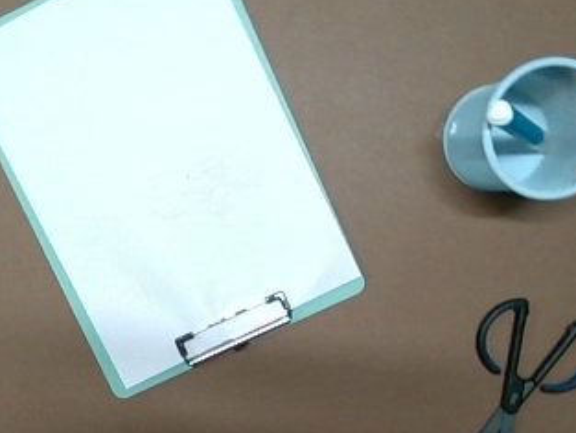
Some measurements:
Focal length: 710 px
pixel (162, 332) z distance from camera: 0.561 meters
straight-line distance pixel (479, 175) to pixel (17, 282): 0.363 meters
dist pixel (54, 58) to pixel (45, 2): 0.042 meters
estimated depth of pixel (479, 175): 0.532 meters
